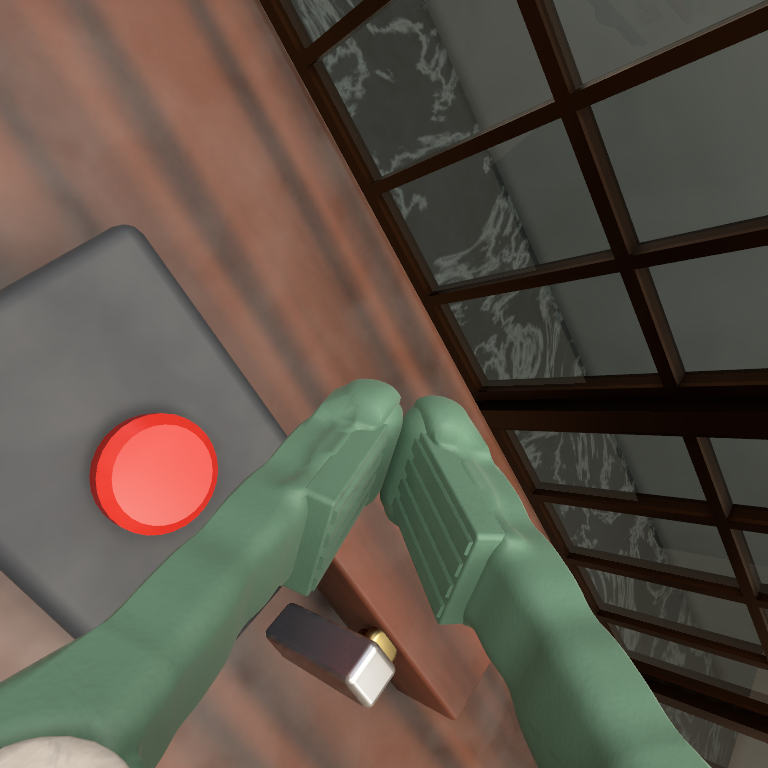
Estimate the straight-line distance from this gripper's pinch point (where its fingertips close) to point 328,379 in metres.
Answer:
0.203

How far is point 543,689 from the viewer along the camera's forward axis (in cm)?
8.3

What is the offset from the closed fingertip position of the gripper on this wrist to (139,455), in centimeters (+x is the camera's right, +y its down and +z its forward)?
(-8.7, 1.2, 7.1)

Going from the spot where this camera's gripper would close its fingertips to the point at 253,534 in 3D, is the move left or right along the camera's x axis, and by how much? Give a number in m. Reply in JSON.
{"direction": "left", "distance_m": 0.020}

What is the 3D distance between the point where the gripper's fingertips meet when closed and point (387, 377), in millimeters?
229

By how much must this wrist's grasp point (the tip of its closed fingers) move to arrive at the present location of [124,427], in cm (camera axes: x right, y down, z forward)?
(-9.2, 0.3, 7.2)

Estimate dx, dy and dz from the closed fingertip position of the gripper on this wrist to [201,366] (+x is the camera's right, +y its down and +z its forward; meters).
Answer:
(-0.074, -0.020, 0.099)

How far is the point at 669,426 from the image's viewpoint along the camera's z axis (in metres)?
1.047

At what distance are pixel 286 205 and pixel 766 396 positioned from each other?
901mm

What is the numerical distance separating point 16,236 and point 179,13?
137 mm

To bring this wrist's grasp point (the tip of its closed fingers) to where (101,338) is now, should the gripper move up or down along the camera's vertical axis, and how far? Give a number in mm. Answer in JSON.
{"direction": "up", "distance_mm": 29}

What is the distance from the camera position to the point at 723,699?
1544 millimetres

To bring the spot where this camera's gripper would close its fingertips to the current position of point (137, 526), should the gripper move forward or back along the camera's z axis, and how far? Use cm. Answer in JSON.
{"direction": "forward", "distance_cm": 7.1}

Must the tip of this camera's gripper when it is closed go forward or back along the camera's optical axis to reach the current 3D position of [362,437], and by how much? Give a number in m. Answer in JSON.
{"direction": "back", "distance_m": 0.023}

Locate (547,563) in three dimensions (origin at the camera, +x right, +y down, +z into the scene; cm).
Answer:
(2.7, 2.9, 9.6)

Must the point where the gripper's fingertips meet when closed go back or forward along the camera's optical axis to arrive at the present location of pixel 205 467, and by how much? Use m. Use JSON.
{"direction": "forward", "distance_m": 0.087}

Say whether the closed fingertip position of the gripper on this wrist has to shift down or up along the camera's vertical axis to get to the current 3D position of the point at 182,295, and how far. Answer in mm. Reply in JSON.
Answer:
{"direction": "up", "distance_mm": 47}

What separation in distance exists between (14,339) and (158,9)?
18.3 cm

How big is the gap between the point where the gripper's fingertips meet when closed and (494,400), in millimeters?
1245

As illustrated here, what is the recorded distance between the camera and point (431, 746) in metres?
0.378
